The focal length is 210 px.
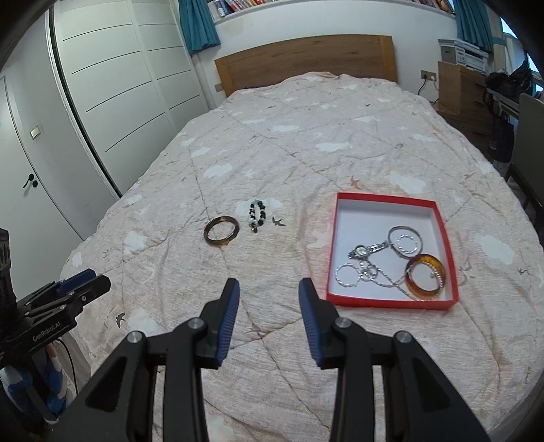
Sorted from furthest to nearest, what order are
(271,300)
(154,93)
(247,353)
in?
(154,93) → (271,300) → (247,353)

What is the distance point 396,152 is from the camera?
506 millimetres

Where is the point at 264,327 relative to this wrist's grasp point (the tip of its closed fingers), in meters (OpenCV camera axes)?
(-0.008, 0.105, 0.150)

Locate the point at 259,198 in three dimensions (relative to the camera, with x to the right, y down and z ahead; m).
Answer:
(-0.023, -0.071, 0.476)

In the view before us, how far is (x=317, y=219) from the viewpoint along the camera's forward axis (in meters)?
0.388

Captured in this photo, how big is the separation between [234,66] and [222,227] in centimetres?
179.6

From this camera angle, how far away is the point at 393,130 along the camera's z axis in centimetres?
62.0

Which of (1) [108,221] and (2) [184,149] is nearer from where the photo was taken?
(1) [108,221]

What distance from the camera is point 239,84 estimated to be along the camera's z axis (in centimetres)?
157.0

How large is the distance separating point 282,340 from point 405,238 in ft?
0.876

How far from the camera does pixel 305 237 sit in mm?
367

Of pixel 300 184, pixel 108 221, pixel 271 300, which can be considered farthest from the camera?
pixel 108 221

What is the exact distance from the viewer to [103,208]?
3.432 feet

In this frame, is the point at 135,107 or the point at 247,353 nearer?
the point at 247,353

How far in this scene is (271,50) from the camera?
127.8 cm

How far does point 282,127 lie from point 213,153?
29.9 centimetres

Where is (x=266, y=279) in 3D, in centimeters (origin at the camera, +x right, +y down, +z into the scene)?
(-0.4, 8.0, 33.1)

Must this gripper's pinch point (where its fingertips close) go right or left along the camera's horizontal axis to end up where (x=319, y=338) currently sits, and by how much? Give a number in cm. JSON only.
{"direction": "right", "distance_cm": 1.8}

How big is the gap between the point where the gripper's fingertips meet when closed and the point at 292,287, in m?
0.190

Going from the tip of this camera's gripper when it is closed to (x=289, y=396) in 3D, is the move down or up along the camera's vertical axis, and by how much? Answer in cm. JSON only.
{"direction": "down", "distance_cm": 17.1}

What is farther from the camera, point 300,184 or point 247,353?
point 300,184

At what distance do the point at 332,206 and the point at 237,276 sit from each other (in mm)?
227

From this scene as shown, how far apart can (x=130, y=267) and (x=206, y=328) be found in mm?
481

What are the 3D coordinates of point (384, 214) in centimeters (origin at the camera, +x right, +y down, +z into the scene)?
(22.1, -2.9, 35.8)

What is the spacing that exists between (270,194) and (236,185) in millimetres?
115

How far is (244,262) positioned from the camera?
14.30 inches

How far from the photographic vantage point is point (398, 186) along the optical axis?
0.392 m
